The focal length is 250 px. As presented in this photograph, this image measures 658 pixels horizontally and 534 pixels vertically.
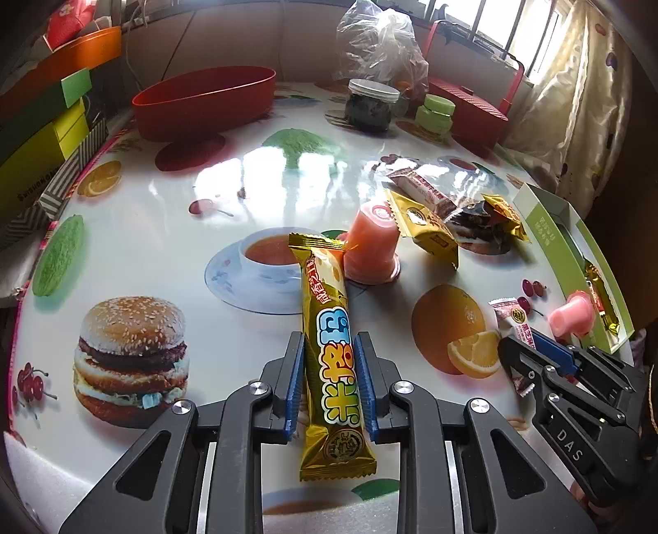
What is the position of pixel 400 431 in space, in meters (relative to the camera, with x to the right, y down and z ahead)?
(0.022, 0.047, 0.064)

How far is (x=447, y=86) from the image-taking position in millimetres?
348

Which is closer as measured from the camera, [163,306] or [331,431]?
[331,431]

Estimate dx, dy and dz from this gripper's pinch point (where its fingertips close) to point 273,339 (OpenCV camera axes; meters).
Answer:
(-0.029, 0.000, 0.004)

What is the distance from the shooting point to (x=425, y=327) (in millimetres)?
151

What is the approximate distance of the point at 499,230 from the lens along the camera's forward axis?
0.223 metres

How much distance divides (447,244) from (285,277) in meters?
0.113

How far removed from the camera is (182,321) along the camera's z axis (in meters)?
0.130

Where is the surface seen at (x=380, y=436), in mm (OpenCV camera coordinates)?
(16, 49, 65)

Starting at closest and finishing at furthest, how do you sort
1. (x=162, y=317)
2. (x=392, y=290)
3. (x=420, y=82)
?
(x=162, y=317) → (x=392, y=290) → (x=420, y=82)

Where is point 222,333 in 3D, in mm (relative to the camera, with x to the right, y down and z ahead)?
(-59, 32, 131)

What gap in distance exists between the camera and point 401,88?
333 millimetres

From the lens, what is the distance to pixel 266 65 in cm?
38.2

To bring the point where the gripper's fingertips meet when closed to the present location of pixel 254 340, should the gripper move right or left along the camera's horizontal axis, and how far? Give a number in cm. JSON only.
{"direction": "left", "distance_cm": 4.0}

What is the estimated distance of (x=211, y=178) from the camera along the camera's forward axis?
200 millimetres

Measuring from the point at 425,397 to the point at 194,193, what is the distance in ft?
0.708

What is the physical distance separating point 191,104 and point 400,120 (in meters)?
0.317

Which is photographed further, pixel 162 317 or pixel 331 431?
pixel 162 317

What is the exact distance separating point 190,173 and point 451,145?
0.373 meters

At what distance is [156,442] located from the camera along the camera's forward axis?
49 mm

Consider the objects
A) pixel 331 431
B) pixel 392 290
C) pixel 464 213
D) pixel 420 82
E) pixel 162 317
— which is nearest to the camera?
pixel 331 431

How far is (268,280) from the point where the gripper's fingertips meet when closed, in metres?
0.053

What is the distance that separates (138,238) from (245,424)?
0.169 meters

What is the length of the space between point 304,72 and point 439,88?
0.278 m

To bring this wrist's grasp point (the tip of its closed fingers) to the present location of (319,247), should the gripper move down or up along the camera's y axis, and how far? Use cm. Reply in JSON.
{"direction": "up", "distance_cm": 5.1}

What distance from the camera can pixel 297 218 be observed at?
18.5 cm

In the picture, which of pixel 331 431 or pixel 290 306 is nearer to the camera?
pixel 331 431
